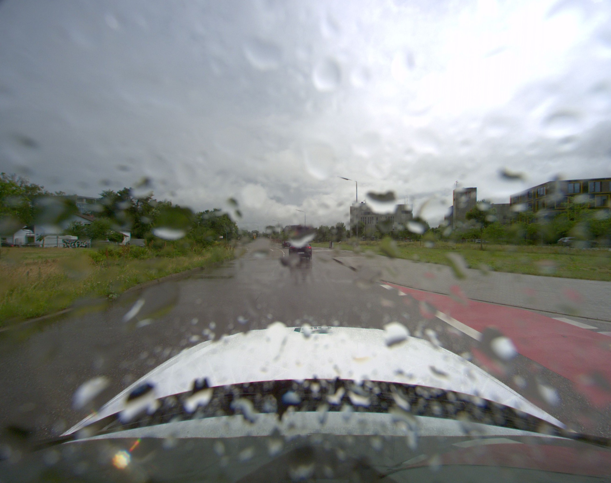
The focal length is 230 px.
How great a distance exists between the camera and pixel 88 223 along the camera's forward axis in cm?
5164

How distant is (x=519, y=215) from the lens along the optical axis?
112 ft

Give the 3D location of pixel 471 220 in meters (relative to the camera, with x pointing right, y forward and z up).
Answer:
(19.42, 27.51, 2.32)

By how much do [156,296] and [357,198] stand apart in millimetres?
23029

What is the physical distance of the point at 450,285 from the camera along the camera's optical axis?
7.17 meters

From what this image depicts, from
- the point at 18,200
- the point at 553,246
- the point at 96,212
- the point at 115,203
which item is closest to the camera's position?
the point at 18,200

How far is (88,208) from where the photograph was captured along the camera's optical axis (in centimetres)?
7774

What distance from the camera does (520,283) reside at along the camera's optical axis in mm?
7066

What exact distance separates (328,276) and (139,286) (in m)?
6.79

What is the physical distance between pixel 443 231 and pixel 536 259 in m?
68.5

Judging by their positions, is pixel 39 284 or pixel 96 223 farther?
pixel 96 223

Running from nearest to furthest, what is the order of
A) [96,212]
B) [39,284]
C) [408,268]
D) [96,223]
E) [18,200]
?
[39,284] < [408,268] < [18,200] < [96,223] < [96,212]

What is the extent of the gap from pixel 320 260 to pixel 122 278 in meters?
11.4

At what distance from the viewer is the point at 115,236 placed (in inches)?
1995

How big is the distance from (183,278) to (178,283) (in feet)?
1.34

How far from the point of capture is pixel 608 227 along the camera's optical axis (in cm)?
3620

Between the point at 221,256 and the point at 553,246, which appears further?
the point at 553,246

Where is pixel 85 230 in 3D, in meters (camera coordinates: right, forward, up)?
(-48.64, 49.51, 2.05)

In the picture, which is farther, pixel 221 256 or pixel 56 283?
pixel 221 256

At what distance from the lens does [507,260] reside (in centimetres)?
1450

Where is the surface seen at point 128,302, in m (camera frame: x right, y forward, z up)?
(-5.80, 7.32, -1.96)

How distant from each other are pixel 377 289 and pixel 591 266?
12326 mm

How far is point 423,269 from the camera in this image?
33.8 ft
